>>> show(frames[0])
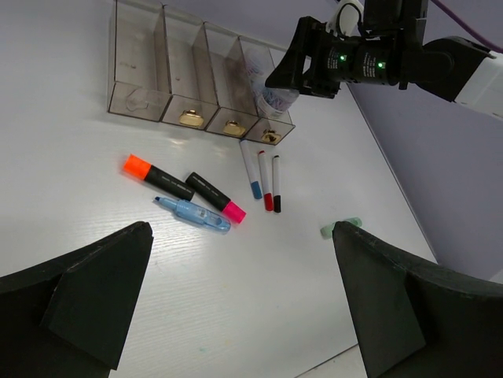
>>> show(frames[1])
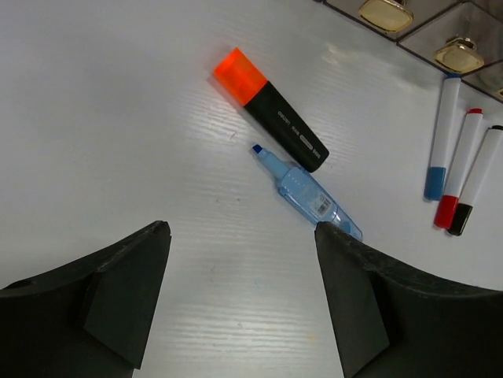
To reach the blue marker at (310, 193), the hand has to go right.
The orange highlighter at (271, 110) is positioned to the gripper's right.
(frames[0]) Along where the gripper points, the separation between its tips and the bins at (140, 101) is 299mm.
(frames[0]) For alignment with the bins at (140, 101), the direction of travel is left.
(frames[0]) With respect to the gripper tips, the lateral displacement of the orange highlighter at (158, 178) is 127mm to the left.
